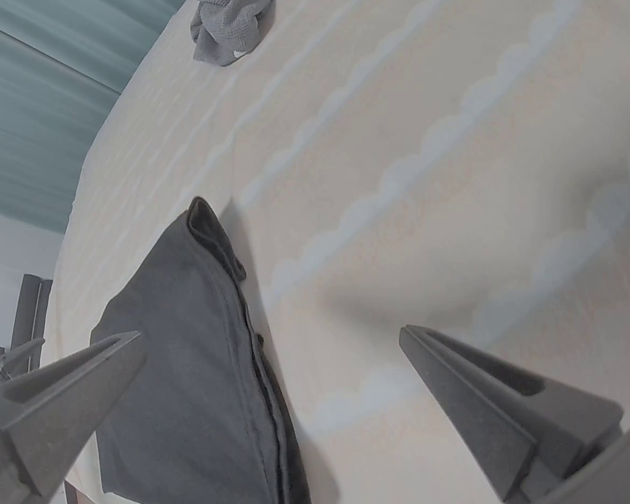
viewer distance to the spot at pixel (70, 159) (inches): 53.5
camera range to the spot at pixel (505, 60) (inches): 4.3
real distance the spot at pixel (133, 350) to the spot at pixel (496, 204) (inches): 5.8
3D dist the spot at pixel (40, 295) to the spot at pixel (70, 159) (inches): 47.7
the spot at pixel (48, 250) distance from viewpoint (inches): 70.0
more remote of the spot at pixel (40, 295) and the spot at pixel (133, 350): spot at pixel (40, 295)
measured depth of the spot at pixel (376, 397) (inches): 4.8
